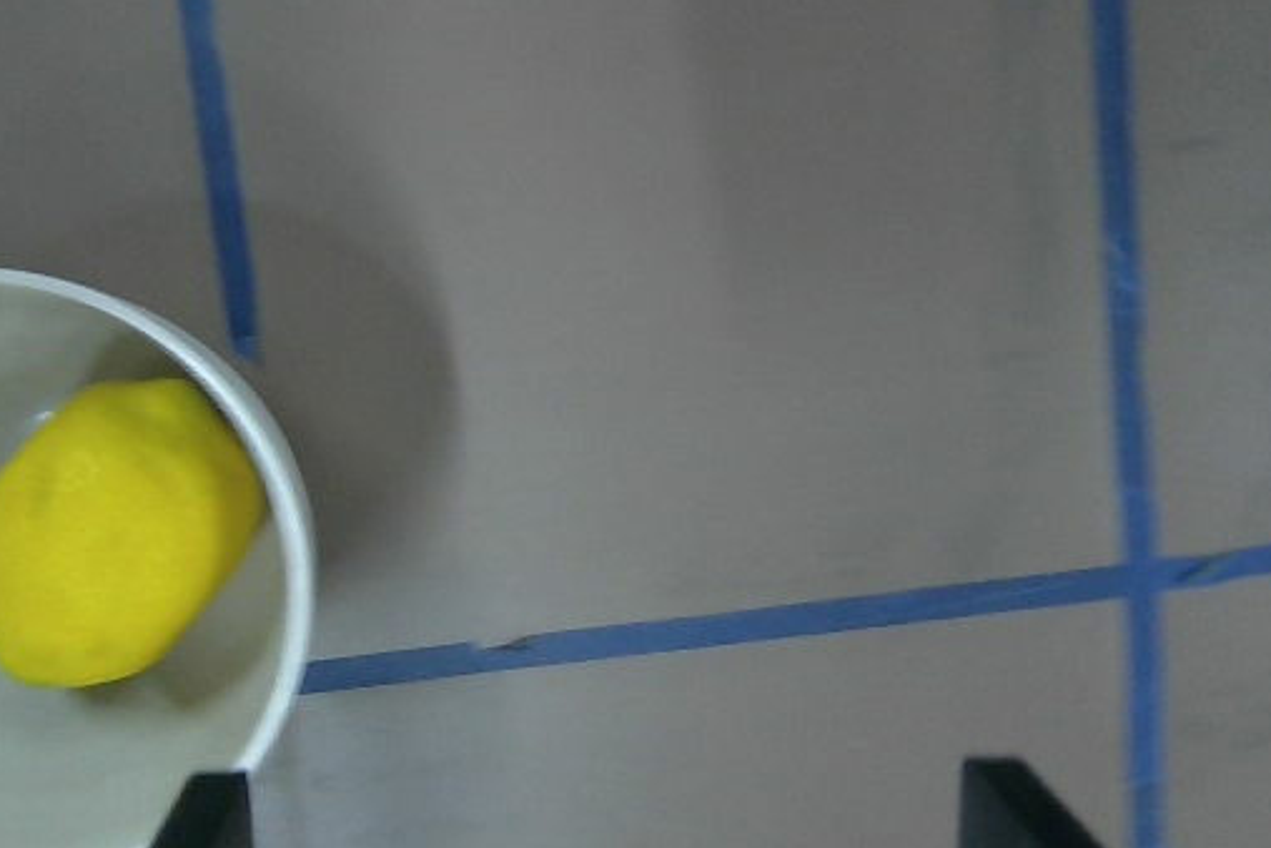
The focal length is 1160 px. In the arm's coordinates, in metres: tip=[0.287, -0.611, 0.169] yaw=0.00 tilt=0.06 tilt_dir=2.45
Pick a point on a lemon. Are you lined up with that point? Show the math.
Lemon: at (119, 520)
Where the gripper would land: (588, 534)
Offset right in the image ~ -0.119 m
Offset up in the image ~ 0.016 m
Image right, in the arm's axes = (cos(yaw), sin(yaw)) = (cos(0.00), sin(0.00)) = (1.000, 0.000)
Image up, in the arm's axes = (-sin(yaw), cos(yaw)) = (0.000, 1.000)
Move = offset right * image right + offset up * image up = -0.119 * (1.000, 0.000) + 0.016 * (0.000, 1.000) = (-0.119, 0.016) m
Target = tip + move = (0.287, -0.611) + (-0.119, 0.016) = (0.168, -0.595) m
Length of the move = sqrt((-0.119)**2 + 0.016**2) = 0.120 m
Lined up (within 0.02 m)? 0.120 >= 0.02, so no
